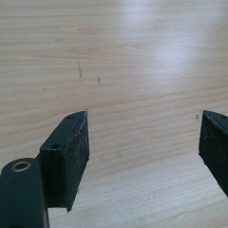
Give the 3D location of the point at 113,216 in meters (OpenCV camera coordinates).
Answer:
(0.000, 0.078, 0.158)

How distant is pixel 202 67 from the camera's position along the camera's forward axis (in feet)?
0.931

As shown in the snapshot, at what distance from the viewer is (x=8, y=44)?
282mm

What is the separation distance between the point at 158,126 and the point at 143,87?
0.058m

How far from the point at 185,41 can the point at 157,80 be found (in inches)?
4.49

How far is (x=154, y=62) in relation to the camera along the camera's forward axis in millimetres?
283

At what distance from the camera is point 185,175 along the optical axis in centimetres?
18.2

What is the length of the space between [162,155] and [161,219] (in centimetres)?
5.6

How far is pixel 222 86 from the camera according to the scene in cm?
26.2

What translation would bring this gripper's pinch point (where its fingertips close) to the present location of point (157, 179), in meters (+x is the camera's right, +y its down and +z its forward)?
(0.023, 0.049, 0.066)

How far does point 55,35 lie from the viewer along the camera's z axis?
30.3cm

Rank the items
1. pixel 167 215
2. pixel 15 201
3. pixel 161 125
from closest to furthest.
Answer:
pixel 15 201 < pixel 167 215 < pixel 161 125

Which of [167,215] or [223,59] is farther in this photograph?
[223,59]

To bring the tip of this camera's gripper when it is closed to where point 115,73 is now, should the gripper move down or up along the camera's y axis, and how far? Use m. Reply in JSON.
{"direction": "up", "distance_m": 0.058}

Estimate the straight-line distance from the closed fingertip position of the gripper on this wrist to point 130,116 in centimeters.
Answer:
10.7

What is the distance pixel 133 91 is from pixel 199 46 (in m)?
0.156

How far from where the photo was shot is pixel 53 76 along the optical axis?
250 mm

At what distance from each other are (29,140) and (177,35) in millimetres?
275

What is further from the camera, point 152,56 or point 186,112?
point 152,56

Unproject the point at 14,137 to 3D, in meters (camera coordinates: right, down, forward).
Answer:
(-0.091, 0.021, 0.194)

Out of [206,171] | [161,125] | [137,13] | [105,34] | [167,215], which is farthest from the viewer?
[137,13]

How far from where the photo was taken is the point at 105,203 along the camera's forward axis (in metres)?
0.163

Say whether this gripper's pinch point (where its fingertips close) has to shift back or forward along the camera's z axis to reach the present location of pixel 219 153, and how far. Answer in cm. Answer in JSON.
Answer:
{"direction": "back", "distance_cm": 3.0}

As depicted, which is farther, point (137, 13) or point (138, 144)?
point (137, 13)

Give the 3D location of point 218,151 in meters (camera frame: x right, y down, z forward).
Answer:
(0.043, 0.016, 0.083)

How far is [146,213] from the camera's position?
16.1 centimetres

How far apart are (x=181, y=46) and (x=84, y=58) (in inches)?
6.00
